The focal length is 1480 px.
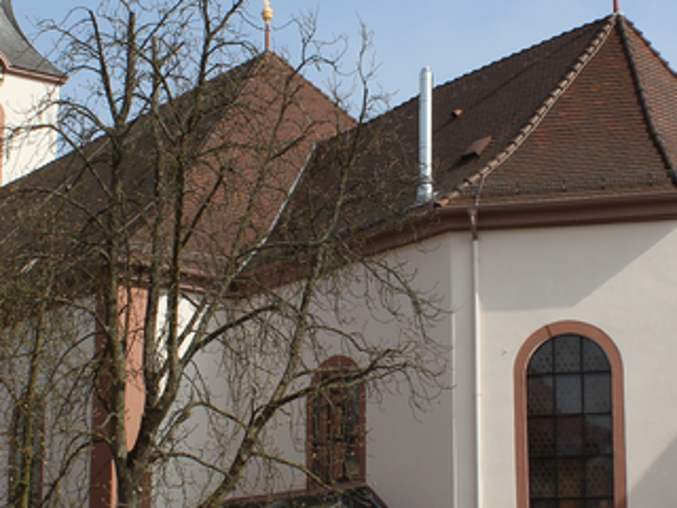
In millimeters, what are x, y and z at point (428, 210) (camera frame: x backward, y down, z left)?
(-21500, -631, -1309)

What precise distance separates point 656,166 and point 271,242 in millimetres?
5879

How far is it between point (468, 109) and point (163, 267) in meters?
7.43

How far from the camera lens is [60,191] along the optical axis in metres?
18.3

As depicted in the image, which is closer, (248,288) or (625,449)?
(625,449)

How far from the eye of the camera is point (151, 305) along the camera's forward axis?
58.9ft

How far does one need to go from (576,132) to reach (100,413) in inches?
333

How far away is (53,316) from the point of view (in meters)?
20.7

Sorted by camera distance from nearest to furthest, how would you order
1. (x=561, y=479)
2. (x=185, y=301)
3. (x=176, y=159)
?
(x=176, y=159) → (x=561, y=479) → (x=185, y=301)

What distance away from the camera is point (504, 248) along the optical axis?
70.2ft

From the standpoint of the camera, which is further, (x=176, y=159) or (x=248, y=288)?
(x=248, y=288)

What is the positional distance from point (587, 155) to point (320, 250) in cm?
523

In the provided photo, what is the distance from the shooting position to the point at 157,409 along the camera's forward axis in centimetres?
1737

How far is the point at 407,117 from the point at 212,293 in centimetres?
1048

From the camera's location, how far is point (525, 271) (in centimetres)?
2125

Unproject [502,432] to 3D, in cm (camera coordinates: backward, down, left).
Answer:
(-2088, 252, -232)

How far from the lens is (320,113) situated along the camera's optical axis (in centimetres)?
3057

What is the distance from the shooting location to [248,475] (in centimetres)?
2486

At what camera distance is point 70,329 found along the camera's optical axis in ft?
74.1

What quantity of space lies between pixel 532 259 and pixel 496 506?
3.55 metres

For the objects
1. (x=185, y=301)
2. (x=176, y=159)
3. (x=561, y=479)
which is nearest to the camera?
(x=176, y=159)

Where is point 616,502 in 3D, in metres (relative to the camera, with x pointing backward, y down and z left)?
(-20.27, 3.40, -3.81)

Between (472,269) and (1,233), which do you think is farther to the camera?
(1,233)
